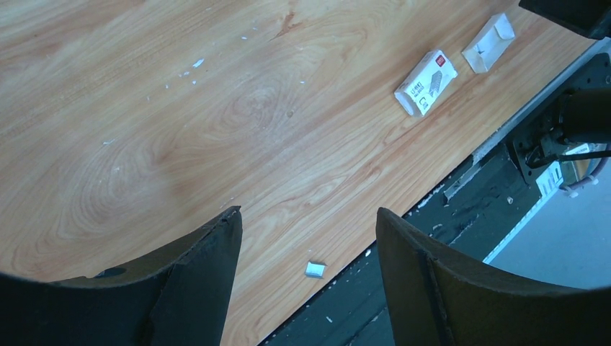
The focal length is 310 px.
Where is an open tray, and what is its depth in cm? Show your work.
Position in the image: (488, 43)
Edge pixels: (471, 66), (509, 20)
Span in the image = sqrt((509 - 471)^2 + (66 - 20)^2) = 60 px
Actual span: about 5.7 cm
Distance from the camera = focal length * actual span / span in the image = 310 * 5.7 / 60 = 29.4 cm
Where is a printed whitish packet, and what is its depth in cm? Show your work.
Position in the image: (427, 81)
Edge pixels: (404, 109), (448, 58)
Span in the image = sqrt((448 - 404)^2 + (109 - 58)^2) = 67 px
Actual span: about 5.9 cm
Distance from the camera = focal length * actual span / span in the image = 310 * 5.9 / 67 = 27.3 cm
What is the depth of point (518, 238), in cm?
38.2
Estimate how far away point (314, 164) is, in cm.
26.3
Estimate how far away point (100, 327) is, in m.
0.053
